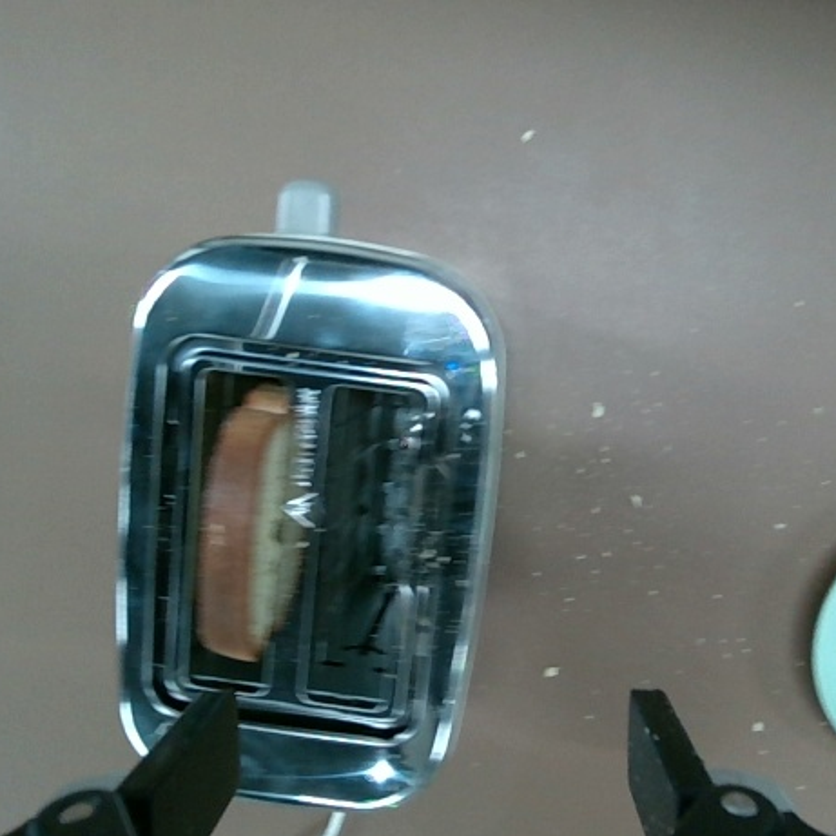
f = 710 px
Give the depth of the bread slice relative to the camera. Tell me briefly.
253 mm or so.
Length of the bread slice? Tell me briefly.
Best guess, 107 mm.
